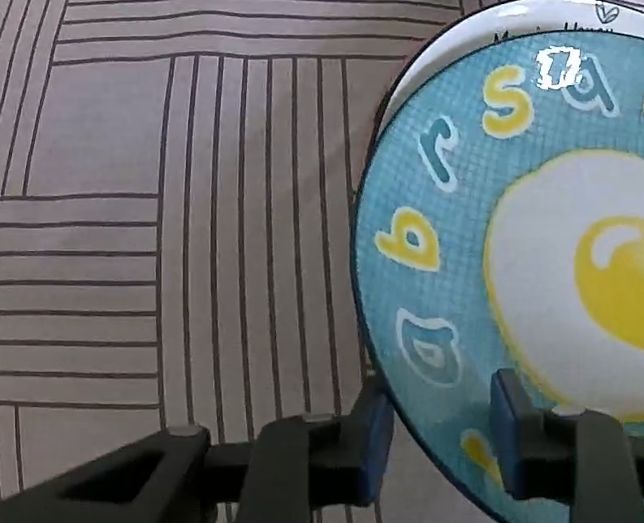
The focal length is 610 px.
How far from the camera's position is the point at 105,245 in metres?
0.214

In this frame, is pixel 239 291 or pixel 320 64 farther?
pixel 320 64

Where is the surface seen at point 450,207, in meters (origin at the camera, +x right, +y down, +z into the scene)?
(0.038, -0.016, 0.177)

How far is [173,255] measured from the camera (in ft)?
0.706

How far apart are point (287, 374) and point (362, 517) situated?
0.184ft

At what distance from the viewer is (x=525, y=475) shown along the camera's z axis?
9.3 centimetres

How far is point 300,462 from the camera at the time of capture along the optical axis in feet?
0.284

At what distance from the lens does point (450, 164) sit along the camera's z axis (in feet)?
0.590

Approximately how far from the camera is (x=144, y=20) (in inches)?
9.45

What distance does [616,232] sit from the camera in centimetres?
18.2

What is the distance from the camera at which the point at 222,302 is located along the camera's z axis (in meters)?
0.212

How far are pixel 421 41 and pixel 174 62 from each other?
0.106 m

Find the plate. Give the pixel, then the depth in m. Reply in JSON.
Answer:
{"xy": [510, 23], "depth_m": 0.194}

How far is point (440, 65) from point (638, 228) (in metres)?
0.086

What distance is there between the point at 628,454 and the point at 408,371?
0.235 feet

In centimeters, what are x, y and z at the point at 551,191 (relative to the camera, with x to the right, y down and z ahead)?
(7.4, -2.3, 18.6)

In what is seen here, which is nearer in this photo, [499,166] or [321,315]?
[499,166]

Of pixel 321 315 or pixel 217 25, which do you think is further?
pixel 217 25
